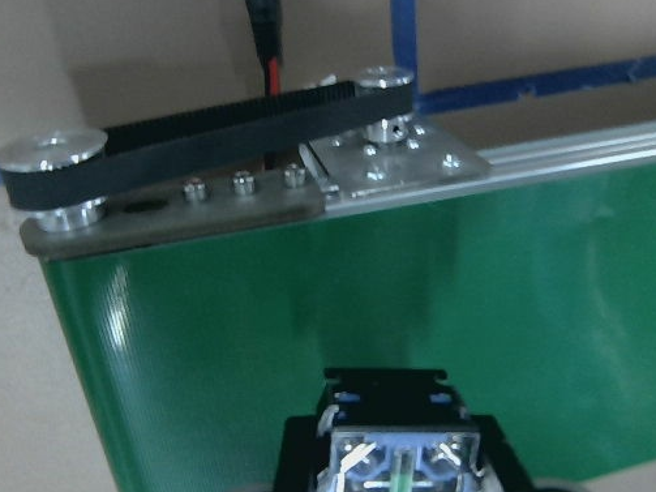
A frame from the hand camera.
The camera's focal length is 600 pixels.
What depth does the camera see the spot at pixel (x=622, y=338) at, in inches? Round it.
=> 9 in
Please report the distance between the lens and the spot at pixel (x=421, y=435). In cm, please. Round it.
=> 14 cm
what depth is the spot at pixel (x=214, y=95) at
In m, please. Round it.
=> 0.22 m
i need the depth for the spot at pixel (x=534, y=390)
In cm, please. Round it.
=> 23 cm
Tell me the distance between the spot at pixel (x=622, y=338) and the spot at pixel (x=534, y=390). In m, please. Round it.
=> 0.04 m
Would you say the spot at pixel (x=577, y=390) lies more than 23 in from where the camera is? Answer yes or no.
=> No
